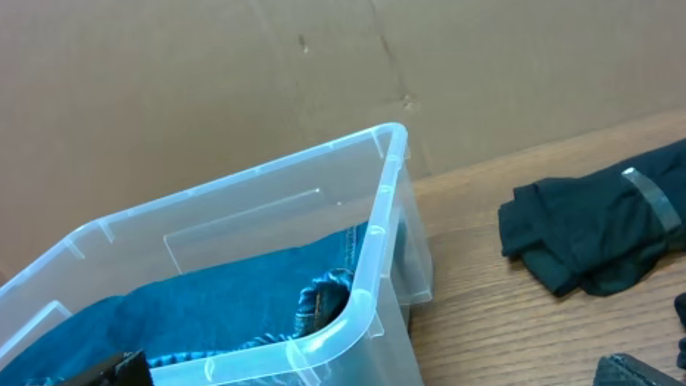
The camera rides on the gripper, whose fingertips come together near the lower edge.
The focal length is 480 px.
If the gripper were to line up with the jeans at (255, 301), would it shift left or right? left
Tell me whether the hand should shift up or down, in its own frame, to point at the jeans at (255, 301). down
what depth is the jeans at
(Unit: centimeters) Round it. 40 centimetres
